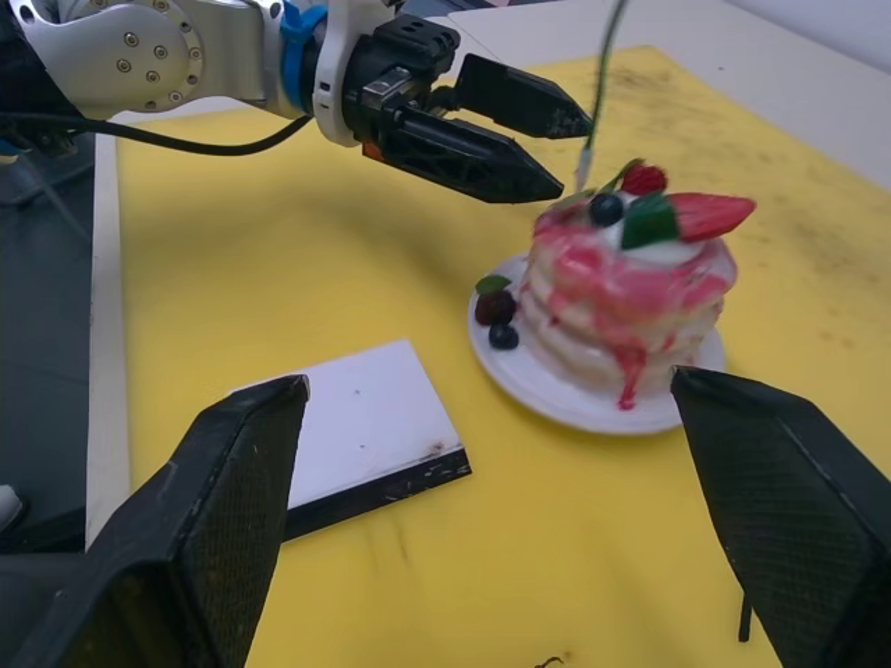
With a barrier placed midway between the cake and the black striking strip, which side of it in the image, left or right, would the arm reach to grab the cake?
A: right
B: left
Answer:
A: right
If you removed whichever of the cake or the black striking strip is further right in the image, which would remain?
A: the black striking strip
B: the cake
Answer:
A: the black striking strip
